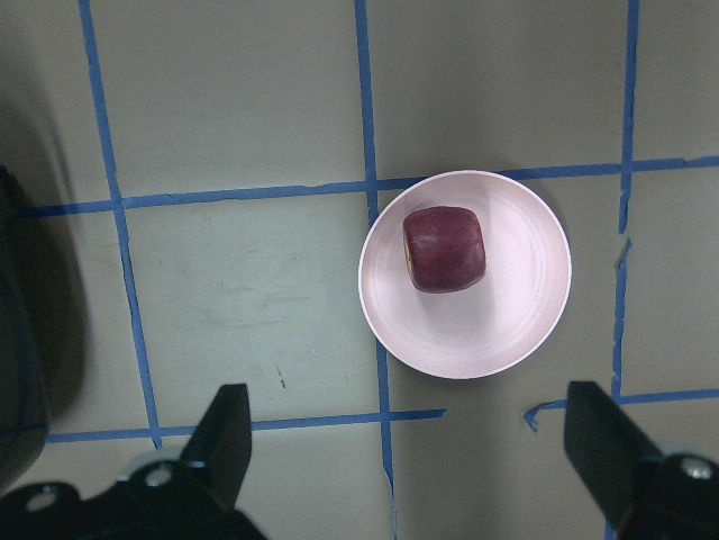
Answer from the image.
Question: Point to a dark red apple.
Answer: (446, 248)

Question: Any wide pink plate in view? Reply YES or NO.
Answer: YES

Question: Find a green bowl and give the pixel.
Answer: No green bowl in view, so I can't say.

